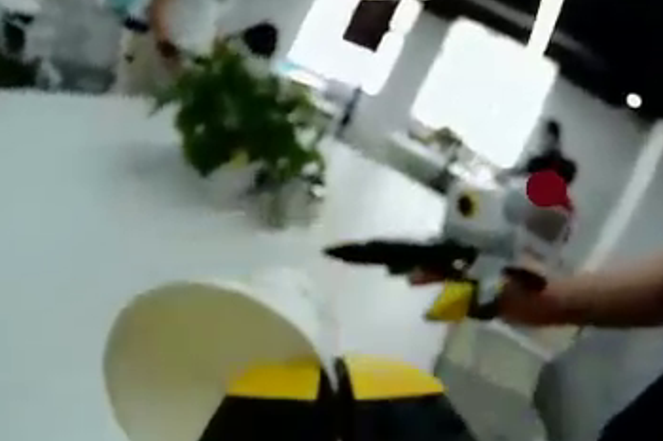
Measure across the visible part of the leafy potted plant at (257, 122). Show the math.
Actual span ≈ 22.0 cm
Edge pixels: (226, 167), (286, 82)
Apparent span = √((286 − 226)² + (167 − 82)²) = 104 px
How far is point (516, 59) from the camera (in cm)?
453.8
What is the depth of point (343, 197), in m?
1.29
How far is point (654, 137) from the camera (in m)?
3.90
